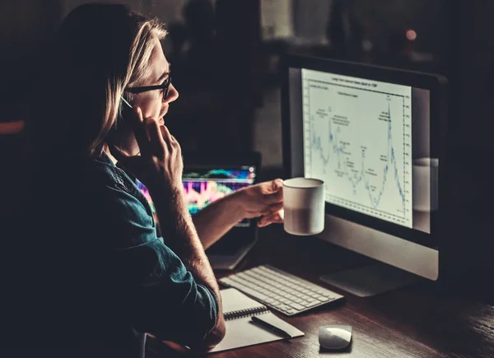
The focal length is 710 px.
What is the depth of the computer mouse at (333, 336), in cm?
131.9
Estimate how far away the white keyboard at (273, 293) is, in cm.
158.6
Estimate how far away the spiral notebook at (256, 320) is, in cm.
142.4
